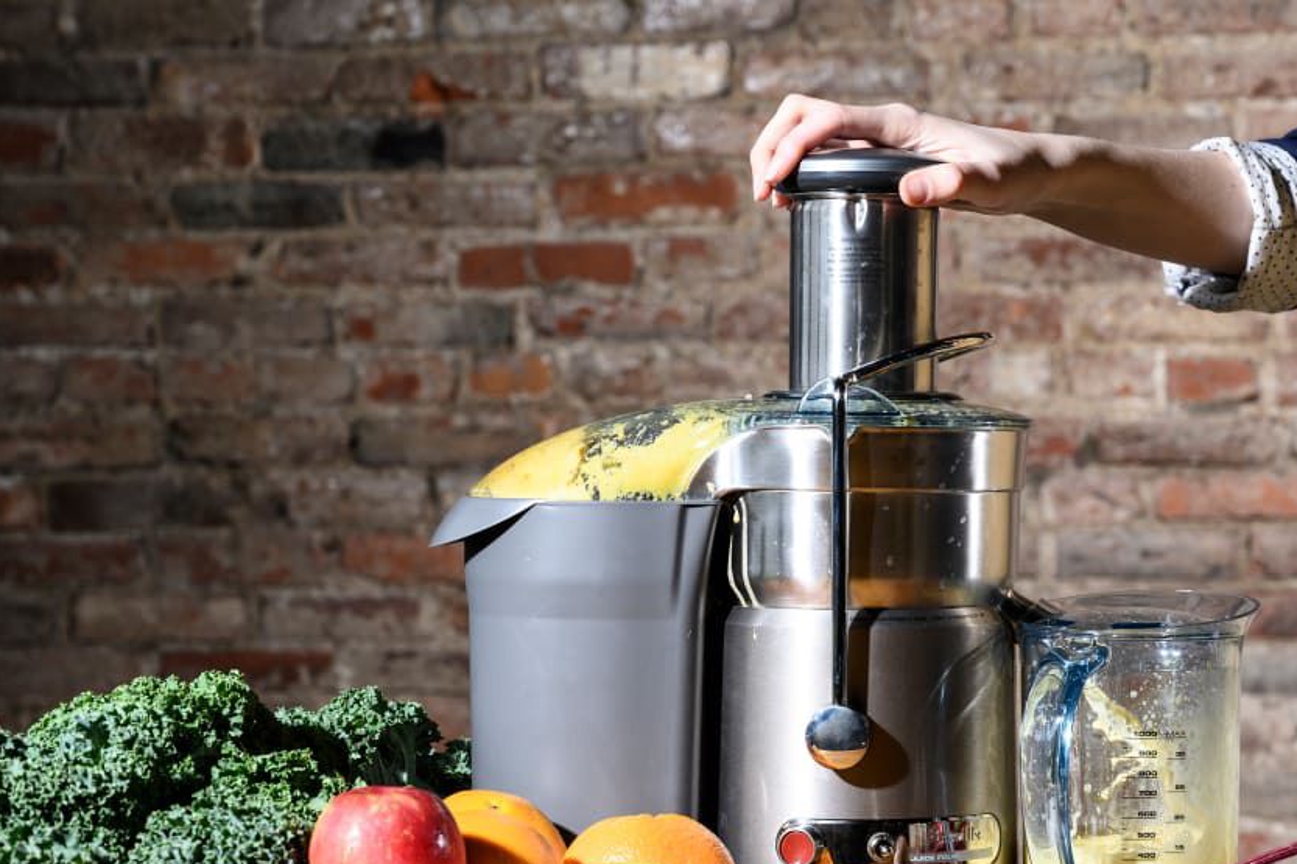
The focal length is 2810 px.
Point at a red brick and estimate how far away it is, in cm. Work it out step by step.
Pixel: (1149, 554)
Opposite edges: (1057, 551), (1243, 554)
Size in pixels = √((1243 - 1057)² + (554 - 551)²) = 186 px
True size ≈ 17.3 cm
Distance = focal length · true size / size in pixels = 2810 · 17.3 / 186 = 261.4 cm
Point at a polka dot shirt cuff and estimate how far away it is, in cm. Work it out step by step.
Pixel: (1271, 237)
Opposite edges: (1237, 310), (1289, 154)
Size in pixels = √((1289 - 1237)² + (310 - 154)²) = 164 px
True size ≈ 10.4 cm
Distance = focal length · true size / size in pixels = 2810 · 10.4 / 164 = 178.2 cm
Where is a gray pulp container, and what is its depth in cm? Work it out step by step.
Pixel: (587, 649)
Opposite edges: (569, 503), (603, 816)
Size in pixels = √((603 - 569)² + (816 - 503)²) = 315 px
True size ≈ 16.7 cm
Distance = focal length · true size / size in pixels = 2810 · 16.7 / 315 = 149.0 cm
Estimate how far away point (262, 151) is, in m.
2.712
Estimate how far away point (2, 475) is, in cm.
275.1
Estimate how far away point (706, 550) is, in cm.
148.2
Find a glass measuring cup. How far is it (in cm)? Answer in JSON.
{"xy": [1131, 744], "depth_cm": 145.0}
